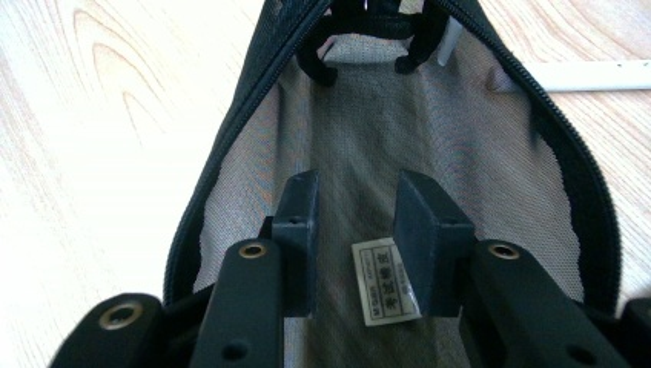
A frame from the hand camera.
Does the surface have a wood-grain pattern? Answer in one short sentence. Yes, the surface has a wood-grain pattern.
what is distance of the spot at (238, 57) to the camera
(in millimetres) 177 millimetres.
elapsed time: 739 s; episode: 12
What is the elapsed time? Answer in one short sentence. The elapsed time is 739 s.
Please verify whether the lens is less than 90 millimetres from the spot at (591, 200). Yes.
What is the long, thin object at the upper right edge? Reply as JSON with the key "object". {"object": "white stick-like object"}
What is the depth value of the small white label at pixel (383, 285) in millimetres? 143 millimetres.
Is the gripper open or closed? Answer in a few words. It is open.
